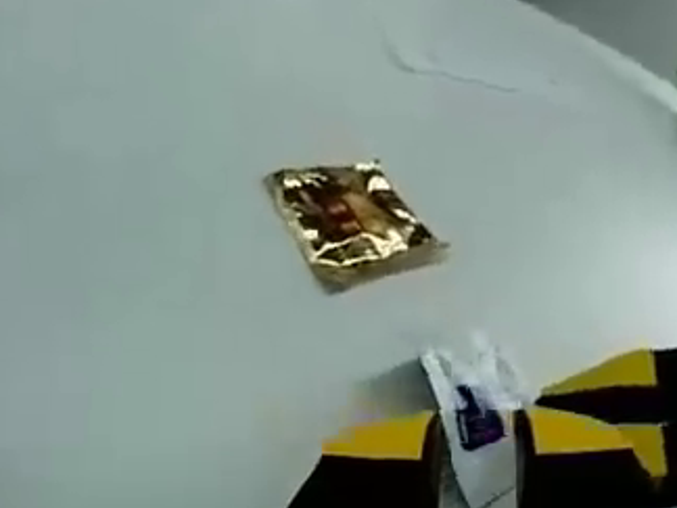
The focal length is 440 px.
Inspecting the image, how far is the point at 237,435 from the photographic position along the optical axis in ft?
0.395

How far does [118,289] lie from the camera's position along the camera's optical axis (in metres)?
0.136

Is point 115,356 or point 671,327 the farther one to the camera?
point 671,327

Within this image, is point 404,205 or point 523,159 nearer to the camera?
point 404,205

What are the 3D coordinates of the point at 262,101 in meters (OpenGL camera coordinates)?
(-0.045, 0.080, -0.230)

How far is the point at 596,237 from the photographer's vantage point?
0.259m

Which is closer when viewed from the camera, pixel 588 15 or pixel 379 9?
pixel 379 9

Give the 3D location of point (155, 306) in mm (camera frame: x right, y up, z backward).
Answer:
(-62, -18, -138)

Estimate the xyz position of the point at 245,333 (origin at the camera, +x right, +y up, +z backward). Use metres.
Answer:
(-0.032, -0.026, -0.144)

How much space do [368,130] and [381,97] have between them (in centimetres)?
4.8

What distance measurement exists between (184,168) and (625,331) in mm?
237

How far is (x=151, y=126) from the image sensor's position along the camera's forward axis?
189 millimetres

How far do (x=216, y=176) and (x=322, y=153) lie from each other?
0.059 metres

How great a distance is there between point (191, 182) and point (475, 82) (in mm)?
288

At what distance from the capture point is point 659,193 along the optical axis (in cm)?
36.6

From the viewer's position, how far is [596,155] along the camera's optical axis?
1.186 feet

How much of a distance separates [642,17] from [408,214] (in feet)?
9.104

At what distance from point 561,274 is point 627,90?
73.0 cm

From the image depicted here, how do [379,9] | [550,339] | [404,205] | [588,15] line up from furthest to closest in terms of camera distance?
[588,15], [379,9], [404,205], [550,339]

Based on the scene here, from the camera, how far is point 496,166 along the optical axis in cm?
27.1

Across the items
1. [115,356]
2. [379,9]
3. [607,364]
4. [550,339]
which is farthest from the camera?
[379,9]

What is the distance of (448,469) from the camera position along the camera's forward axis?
0.131 meters

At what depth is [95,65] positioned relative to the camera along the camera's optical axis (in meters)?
0.201
